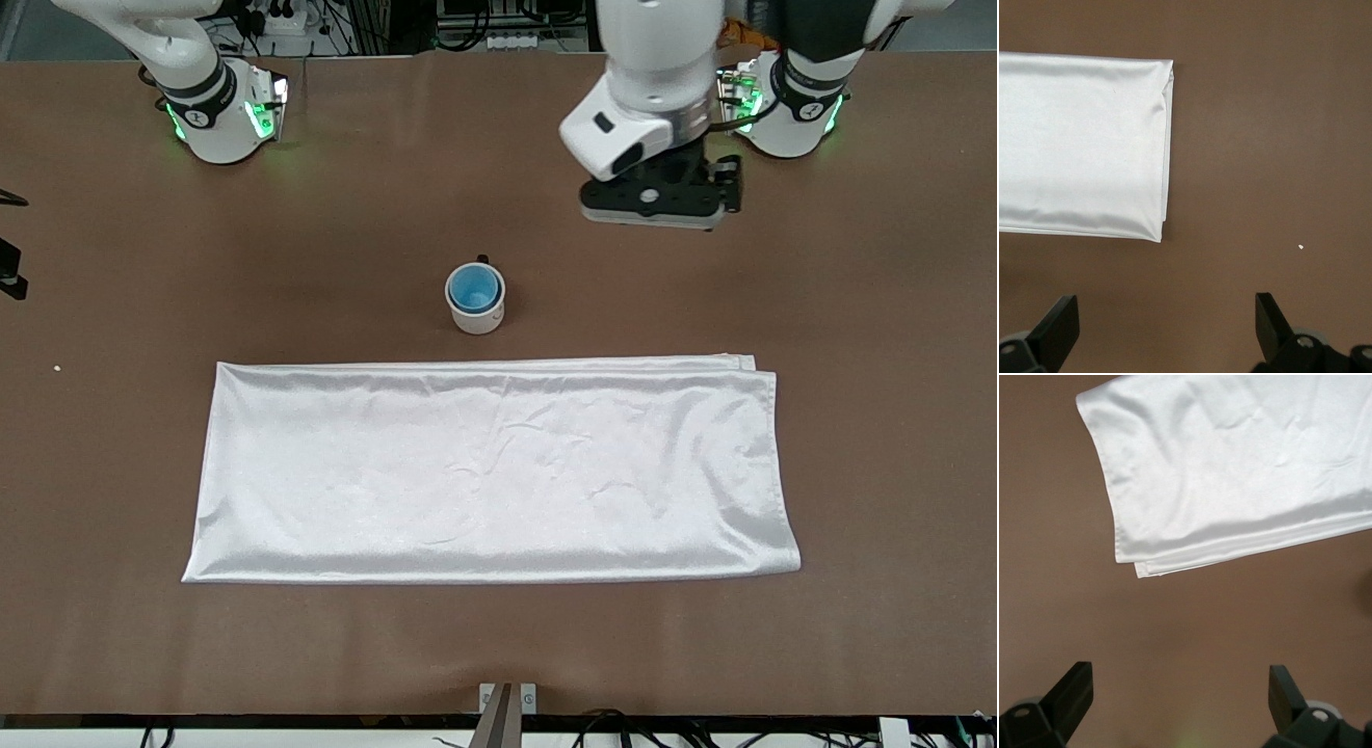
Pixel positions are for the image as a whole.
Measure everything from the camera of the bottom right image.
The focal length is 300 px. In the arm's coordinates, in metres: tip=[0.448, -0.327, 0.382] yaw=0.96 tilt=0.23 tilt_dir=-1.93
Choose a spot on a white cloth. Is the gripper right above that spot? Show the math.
White cloth: at (1275, 460)
Spot straight below the gripper: (1242, 568)
Error right in the image ≈ 0.055 m
Error up in the image ≈ 0.181 m
Image right, in the arm's axes = (cos(yaw), sin(yaw)) = (cos(0.96), sin(0.96)) = (0.574, 0.819)
Image up, in the arm's axes = (-sin(yaw), cos(yaw)) = (-0.819, 0.574)
Move = error right * image right + error up * image up = 0.055 * (0.574, 0.819) + 0.181 * (-0.819, 0.574) = (-0.117, 0.149) m
New position = tip + move = (0.448, -0.327) + (-0.117, 0.149) = (0.331, -0.178) m
Distance to move = sqrt((-0.117)^2 + 0.149^2) = 0.189 m
Lined up (within 0.02 m)? 0.189 >= 0.02, so no
